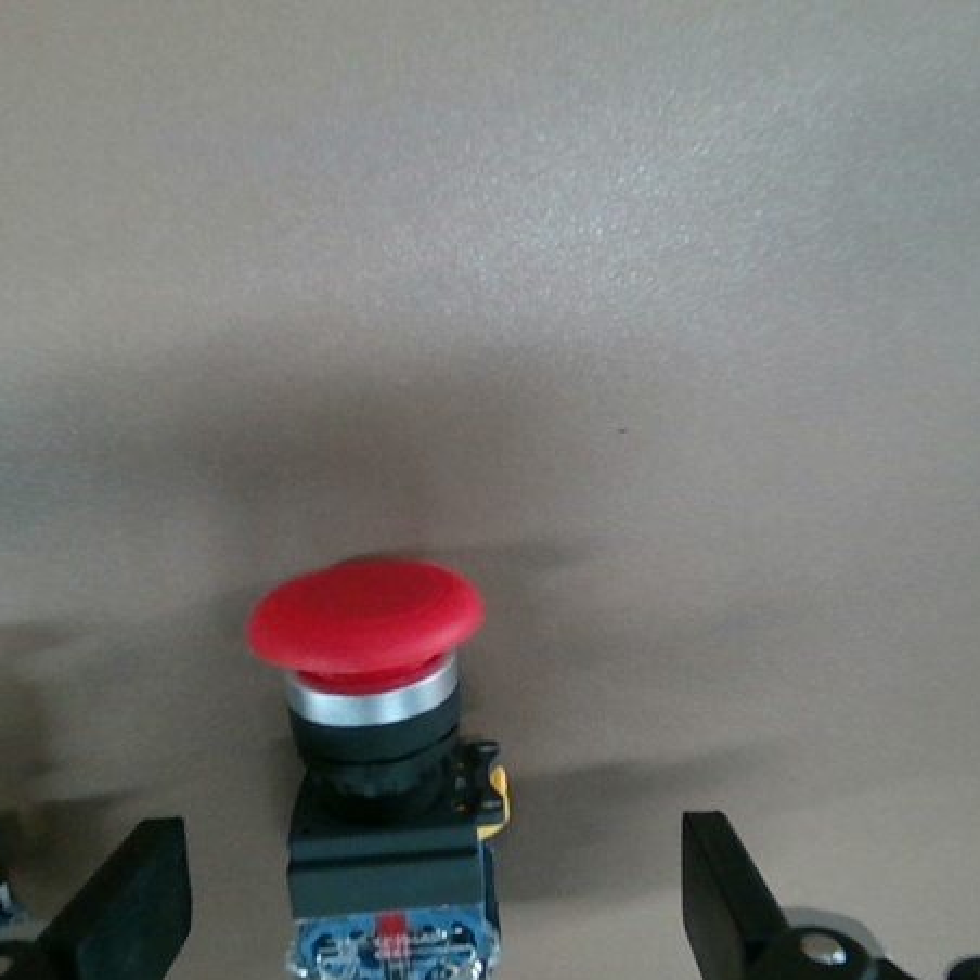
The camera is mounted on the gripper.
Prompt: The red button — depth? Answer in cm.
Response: about 13.8 centimetres

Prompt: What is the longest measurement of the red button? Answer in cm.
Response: about 3.9 centimetres

